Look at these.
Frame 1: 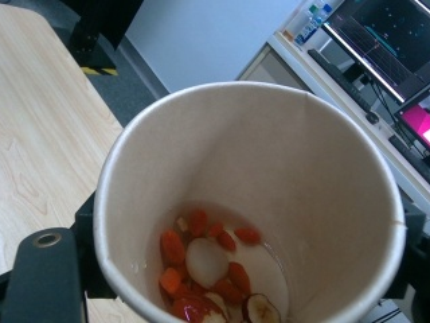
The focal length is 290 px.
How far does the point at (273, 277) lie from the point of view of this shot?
12.9 centimetres

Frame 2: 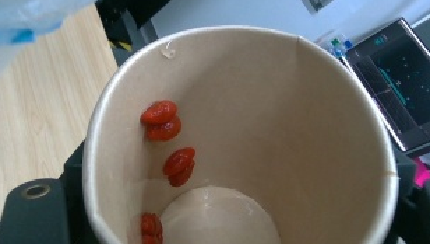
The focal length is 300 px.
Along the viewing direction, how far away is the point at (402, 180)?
7.5 centimetres

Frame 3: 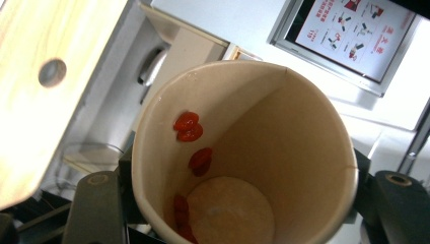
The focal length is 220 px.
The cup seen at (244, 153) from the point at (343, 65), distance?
149.5 centimetres

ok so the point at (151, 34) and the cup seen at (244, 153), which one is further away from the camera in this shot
The point at (151, 34)

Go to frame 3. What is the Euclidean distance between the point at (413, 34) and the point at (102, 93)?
200.7 centimetres

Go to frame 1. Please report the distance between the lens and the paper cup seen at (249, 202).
13.4 centimetres

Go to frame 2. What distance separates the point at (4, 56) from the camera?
30.0 centimetres

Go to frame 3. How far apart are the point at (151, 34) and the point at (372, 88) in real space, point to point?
162.4 centimetres

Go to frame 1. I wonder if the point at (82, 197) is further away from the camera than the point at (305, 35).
No

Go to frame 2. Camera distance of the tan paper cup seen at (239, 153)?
14.2 centimetres

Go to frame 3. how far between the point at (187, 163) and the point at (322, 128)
7.5 centimetres

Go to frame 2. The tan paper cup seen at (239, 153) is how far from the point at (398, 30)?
175.4 centimetres

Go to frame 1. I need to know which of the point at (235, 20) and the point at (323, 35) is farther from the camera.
The point at (323, 35)

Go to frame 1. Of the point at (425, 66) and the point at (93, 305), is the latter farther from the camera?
No

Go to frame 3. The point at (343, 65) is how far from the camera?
136.5 centimetres

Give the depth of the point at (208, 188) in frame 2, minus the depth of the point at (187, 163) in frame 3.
2.8 centimetres

